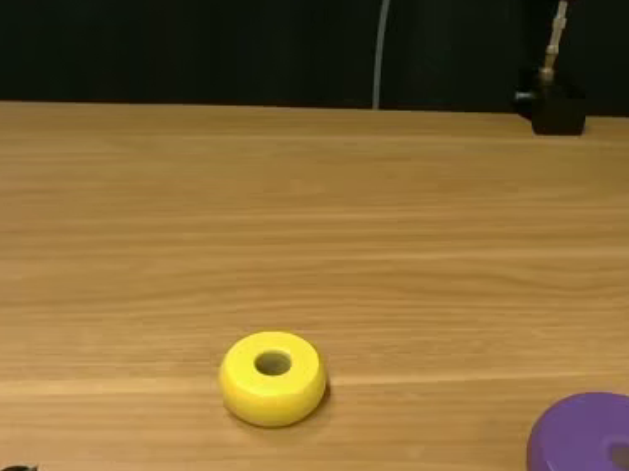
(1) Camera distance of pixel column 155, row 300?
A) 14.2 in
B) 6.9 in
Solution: A) 14.2 in
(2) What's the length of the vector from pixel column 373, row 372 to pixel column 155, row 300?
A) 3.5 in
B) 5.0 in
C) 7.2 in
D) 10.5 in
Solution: B) 5.0 in
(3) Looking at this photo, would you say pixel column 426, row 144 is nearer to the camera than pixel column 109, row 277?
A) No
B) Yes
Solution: A) No
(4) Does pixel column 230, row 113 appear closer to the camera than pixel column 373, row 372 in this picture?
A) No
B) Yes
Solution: A) No
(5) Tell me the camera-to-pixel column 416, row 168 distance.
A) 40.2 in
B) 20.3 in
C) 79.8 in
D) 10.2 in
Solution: B) 20.3 in
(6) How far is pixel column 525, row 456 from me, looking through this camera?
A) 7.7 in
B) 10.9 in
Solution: B) 10.9 in
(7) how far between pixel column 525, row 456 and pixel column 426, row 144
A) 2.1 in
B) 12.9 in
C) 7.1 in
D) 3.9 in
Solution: B) 12.9 in
